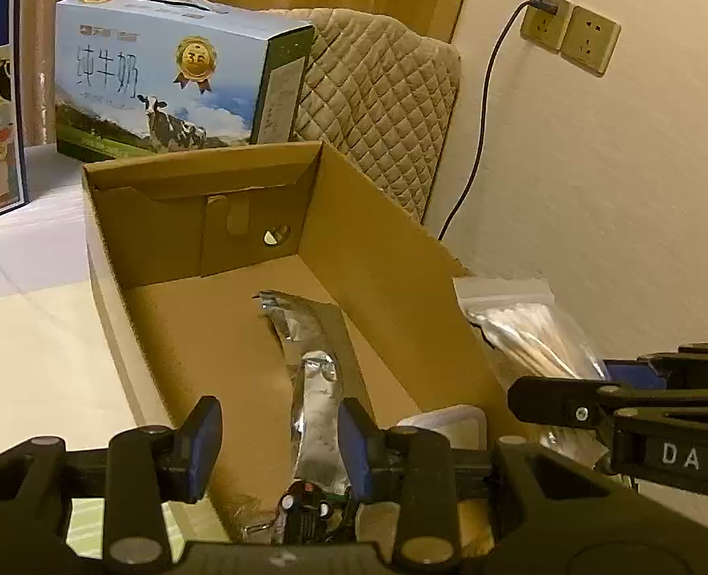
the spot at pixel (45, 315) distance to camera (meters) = 0.362
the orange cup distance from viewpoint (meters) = Orange cup not visible
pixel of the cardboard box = (383, 265)
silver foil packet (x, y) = (313, 372)
